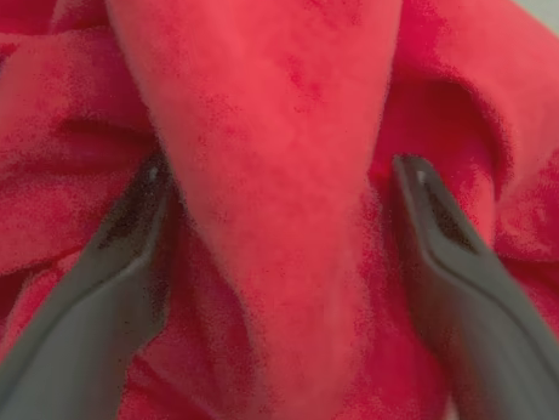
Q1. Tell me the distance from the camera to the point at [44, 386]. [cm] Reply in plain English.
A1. The depth of the point at [44, 386] is 7.0 centimeters.

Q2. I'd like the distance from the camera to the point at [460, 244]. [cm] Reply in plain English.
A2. Measured from the camera, the point at [460, 244] is 9.0 centimeters away.

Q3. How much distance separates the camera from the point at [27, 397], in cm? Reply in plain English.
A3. The depth of the point at [27, 397] is 6.8 centimeters.

